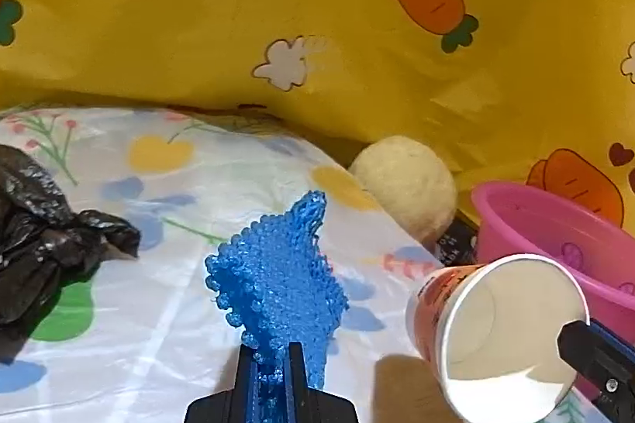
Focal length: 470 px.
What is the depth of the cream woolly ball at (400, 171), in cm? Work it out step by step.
Physical size ≈ 13.1 cm
Endpoints: (374, 143), (448, 223)
Size in the image = √((448 - 374)² + (223 - 143)²) = 109 px
Depth = focal length · physical size / size in the image = 470 · 13.1 / 109 = 56.5 cm
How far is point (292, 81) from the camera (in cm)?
47.0
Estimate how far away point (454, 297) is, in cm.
16.9
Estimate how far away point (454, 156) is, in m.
0.69
